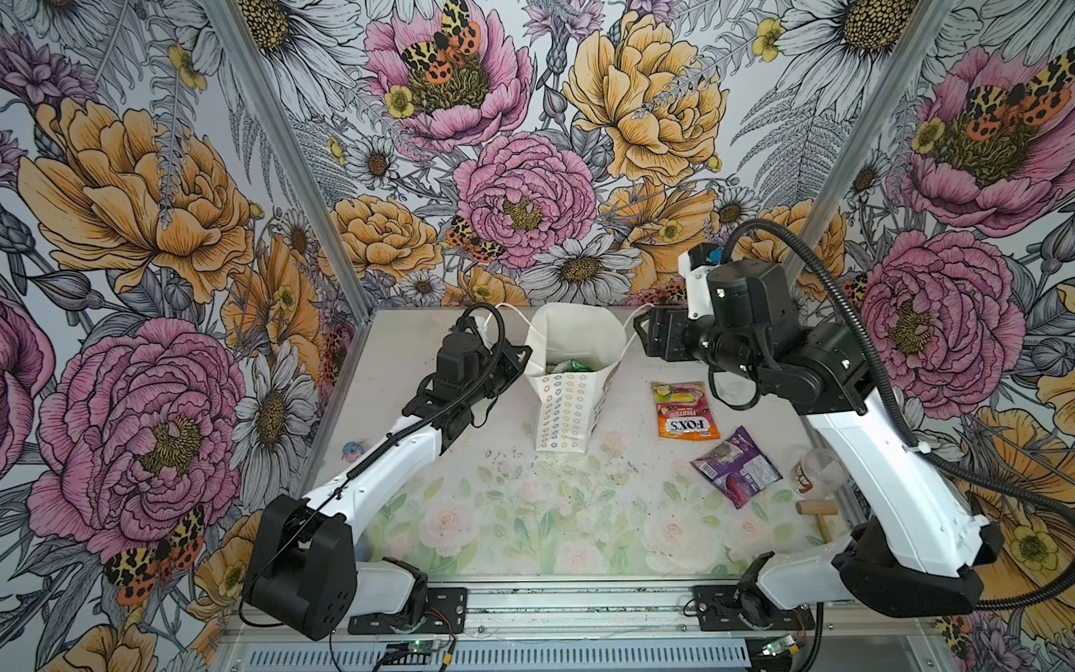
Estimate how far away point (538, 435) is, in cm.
90.0
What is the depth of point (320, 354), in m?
1.049
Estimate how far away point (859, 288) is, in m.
0.924
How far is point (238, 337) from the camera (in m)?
0.773
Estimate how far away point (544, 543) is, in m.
0.834
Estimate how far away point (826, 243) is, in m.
1.031
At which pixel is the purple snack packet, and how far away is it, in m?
(738, 467), 0.892 m
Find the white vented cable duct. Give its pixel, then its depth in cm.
(606, 655), 71.9 cm
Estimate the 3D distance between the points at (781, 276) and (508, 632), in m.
0.719
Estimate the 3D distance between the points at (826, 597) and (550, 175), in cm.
90.5
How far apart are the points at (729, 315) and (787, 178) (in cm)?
74.6
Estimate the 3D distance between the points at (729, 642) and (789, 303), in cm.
63.6
